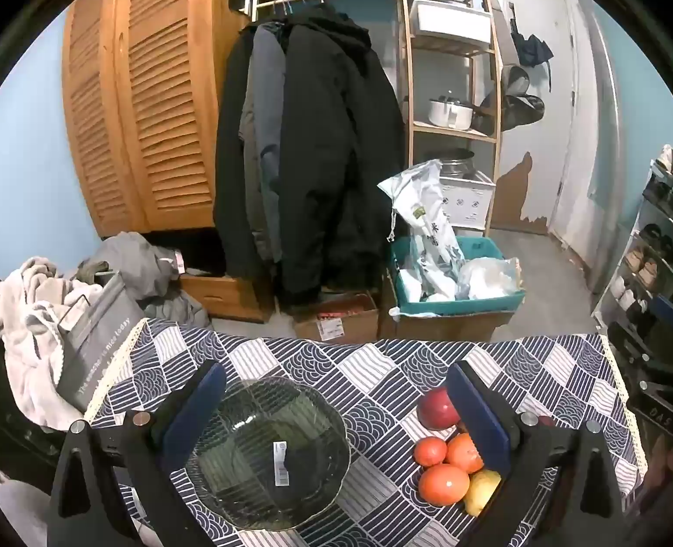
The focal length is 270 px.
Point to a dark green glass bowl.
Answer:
(271, 451)

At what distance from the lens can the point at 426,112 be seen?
83.0 centimetres

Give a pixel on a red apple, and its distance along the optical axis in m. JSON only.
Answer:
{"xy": [436, 408], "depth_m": 0.321}

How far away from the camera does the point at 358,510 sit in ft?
0.791

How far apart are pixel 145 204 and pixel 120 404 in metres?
0.665

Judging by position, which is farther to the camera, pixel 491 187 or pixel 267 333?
pixel 267 333

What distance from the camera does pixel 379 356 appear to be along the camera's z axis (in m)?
0.439

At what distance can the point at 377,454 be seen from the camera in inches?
11.96

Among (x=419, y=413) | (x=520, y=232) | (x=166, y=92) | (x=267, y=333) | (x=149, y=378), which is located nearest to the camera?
(x=419, y=413)

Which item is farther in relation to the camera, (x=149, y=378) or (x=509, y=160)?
(x=509, y=160)

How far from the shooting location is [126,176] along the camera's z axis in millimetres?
653

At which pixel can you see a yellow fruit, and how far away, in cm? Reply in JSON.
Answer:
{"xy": [482, 491], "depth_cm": 20.9}

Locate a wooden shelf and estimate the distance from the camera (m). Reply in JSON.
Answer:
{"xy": [452, 131], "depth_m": 0.672}

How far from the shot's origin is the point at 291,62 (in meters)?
0.451

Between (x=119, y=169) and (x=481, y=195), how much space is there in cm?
119.5

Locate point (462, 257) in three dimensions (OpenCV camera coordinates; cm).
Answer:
(36.9, -4.9, 72.0)

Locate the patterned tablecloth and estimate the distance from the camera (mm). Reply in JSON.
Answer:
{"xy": [379, 365], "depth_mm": 426}

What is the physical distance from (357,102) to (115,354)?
2.615 feet

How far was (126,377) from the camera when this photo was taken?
1.289ft

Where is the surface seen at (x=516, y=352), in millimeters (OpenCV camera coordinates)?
(349, 149, 415)

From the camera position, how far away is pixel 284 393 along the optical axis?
404 mm

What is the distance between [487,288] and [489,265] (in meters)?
0.062
